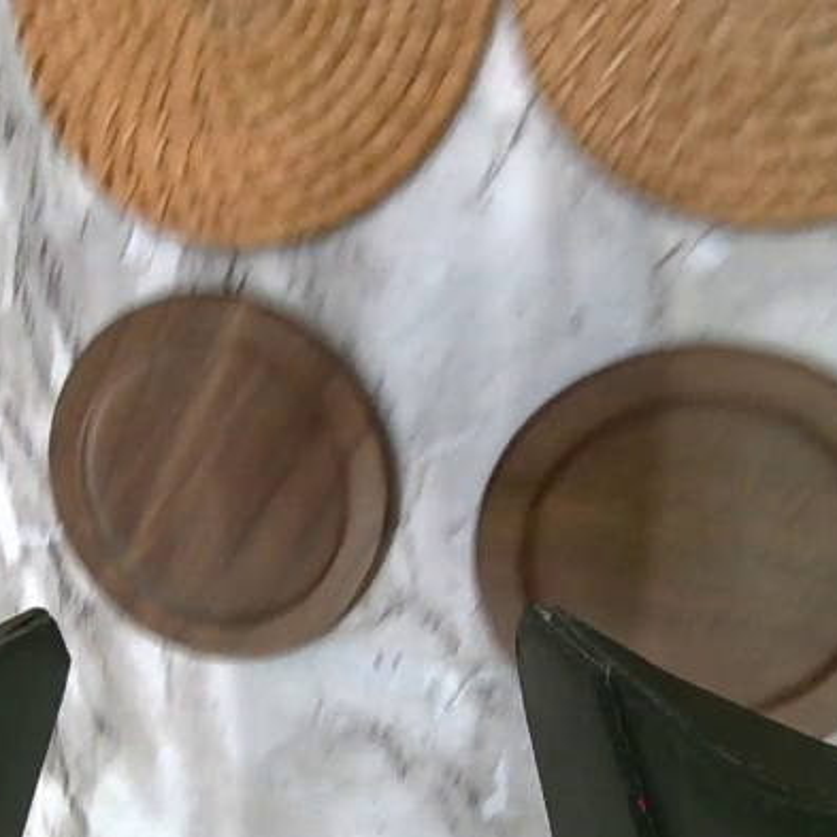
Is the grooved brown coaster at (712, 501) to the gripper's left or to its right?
right
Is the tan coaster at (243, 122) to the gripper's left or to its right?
left
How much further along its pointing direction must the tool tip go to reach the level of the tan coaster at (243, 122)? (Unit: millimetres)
97
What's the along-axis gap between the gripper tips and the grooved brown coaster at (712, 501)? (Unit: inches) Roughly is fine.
1
